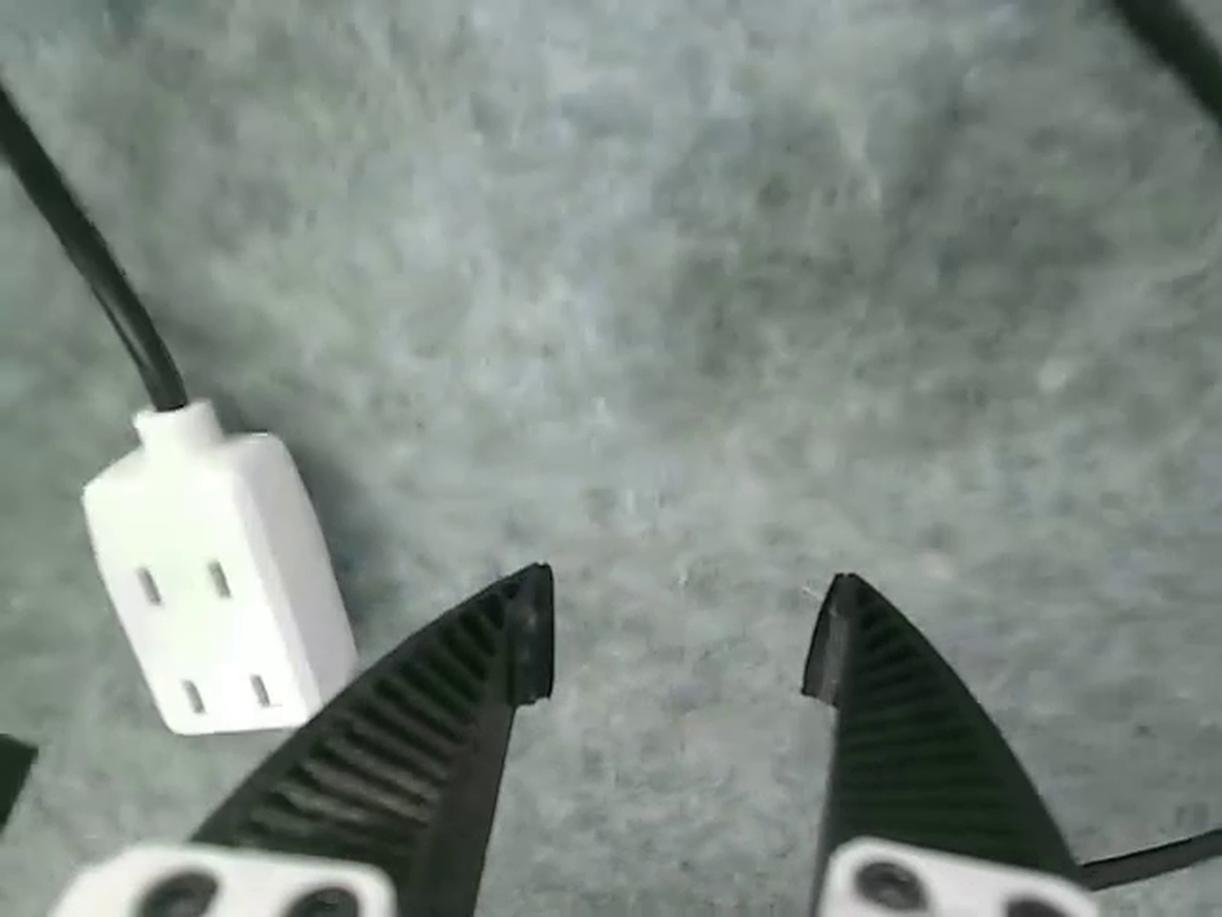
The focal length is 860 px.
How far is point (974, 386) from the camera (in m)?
0.144
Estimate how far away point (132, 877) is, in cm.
7.2
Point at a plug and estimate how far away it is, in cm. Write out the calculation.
Pixel: (210, 549)
Edge pixels: (164, 413), (268, 727)
Apparent size = sqrt((268 - 164)^2 + (727 - 413)^2) = 331 px
True size ≈ 5.7 cm
Distance = focal length * true size / apparent size = 860 * 5.7 / 331 = 14.8 cm
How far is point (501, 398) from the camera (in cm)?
14.6
